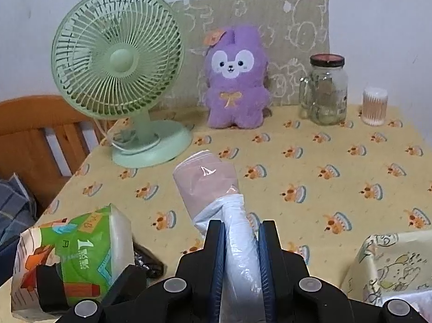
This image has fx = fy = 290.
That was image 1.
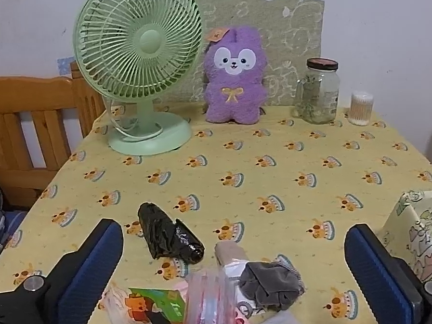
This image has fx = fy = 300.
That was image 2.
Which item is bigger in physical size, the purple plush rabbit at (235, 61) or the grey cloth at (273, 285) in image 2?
The purple plush rabbit.

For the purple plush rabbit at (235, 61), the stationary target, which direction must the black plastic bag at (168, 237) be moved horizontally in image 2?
Right.

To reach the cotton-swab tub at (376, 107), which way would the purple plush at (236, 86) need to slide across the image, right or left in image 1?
Right.

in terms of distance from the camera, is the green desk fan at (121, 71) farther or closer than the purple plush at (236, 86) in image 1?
Closer.

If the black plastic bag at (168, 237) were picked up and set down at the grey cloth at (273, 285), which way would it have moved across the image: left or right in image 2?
Right.

